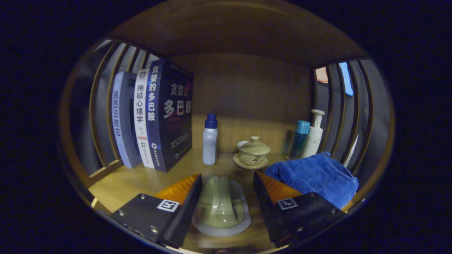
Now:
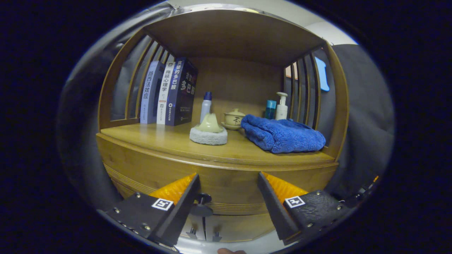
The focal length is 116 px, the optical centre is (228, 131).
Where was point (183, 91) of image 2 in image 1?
[170, 117]
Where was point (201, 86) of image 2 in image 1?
[200, 98]
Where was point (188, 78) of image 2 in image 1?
[177, 92]
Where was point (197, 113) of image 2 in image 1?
[199, 139]
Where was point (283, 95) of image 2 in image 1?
[319, 114]
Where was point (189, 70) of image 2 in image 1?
[175, 78]
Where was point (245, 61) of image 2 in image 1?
[261, 57]
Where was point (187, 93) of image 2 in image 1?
[179, 116]
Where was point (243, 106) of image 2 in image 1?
[261, 126]
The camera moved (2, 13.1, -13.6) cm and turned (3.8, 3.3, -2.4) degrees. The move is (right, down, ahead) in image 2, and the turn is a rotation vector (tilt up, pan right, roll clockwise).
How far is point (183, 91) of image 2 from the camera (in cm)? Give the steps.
In image 1: (170, 117)
Lens distortion: too large to triangulate
Estimated depth ≈ 35.3 cm
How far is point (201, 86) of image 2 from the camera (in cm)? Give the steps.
In image 1: (200, 98)
Lens distortion: too large to triangulate
Estimated depth ≈ 46.6 cm
